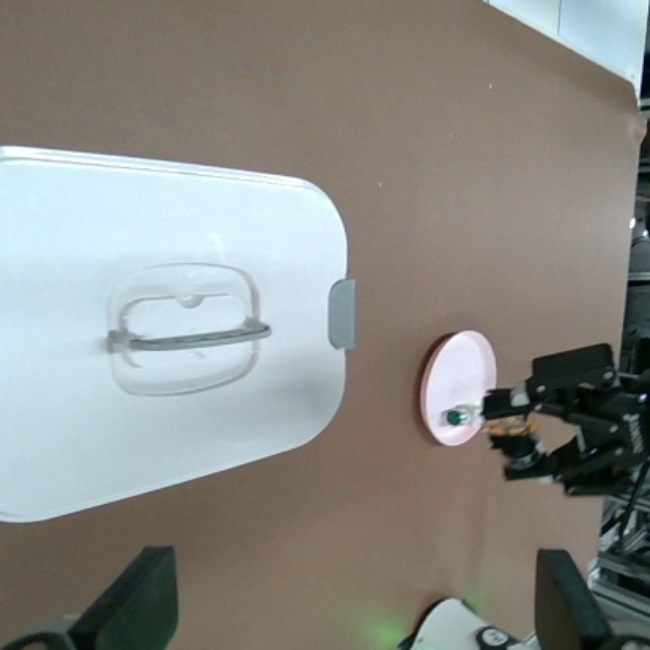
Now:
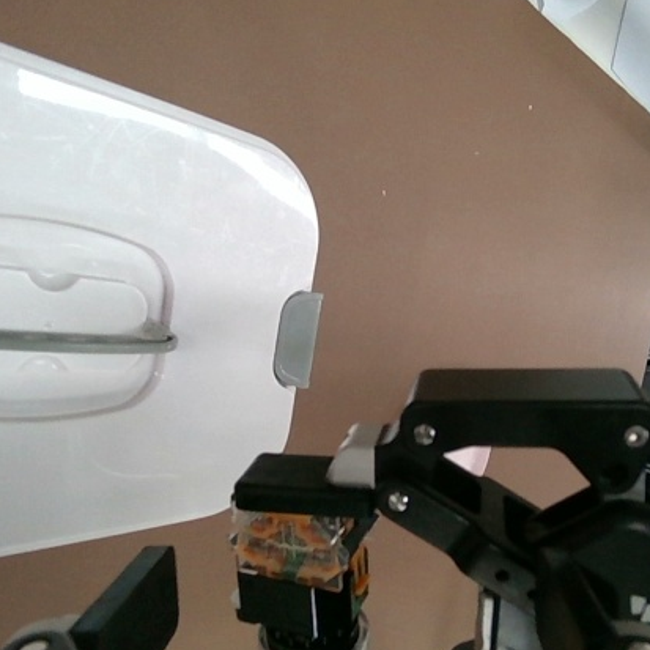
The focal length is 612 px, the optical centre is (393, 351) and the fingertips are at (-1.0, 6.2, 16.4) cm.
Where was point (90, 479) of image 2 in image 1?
[228, 426]
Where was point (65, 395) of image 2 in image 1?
[207, 374]
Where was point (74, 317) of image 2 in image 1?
[205, 322]
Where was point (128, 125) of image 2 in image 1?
[217, 191]
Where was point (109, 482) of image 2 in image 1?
[239, 427]
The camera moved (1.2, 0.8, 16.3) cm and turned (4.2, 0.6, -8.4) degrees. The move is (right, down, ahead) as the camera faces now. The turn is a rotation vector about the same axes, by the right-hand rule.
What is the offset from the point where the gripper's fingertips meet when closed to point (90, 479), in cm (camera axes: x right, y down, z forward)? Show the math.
Match in image 1: (228, 426)
Lens distortion: small
Corrected for the turn = (228, 426) rotated by (-4.2, -0.6, 8.4) degrees = (207, 446)
Parallax in x = 207 - 90 = 117 px
Pixels from centre = 207 - 393 = -186 px
Depth = (focal length · move right - pixels from centre · move ahead) / parallax = (612 · 1.2 - (-186) · 16.3) / 117 = (734.4 - (-3031.8)) / 117 = 3766.2 / 117 = 32.2 cm
Right of the camera ≈ -16.2 cm
Down from the camera ≈ 6.8 cm
Offset = (right, down, depth) - fingertips = (-16.2, 6.8, 32.2) - (-1.0, 6.2, 16.4) = (-15.2, 0.6, 15.8) cm
If I closed now, would that point be between the fingertips? no
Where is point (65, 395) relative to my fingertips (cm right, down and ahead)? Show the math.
Match in image 1: (207, 374)
Lens distortion: small
Corrected for the turn = (207, 374) rotated by (-4.2, -0.6, 8.4) degrees = (195, 391)
Parallax in x = 195 - 65 = 130 px
Pixels from centre = 195 - 393 = -198 px
Depth = (focal length · move right - pixels from centre · move ahead) / parallax = (612 · 1.2 - (-198) · 16.3) / 130 = (734.4 - (-3227.4)) / 130 = 3961.8 / 130 = 30.5 cm
Right of the camera ≈ -16.5 cm
Down from the camera ≈ 2.2 cm
Offset = (right, down, depth) - fingertips = (-16.5, 2.2, 30.5) - (-1.0, 6.2, 16.4) = (-15.5, -4.0, 14.1) cm
If I closed now, would that point be between the fingertips? no
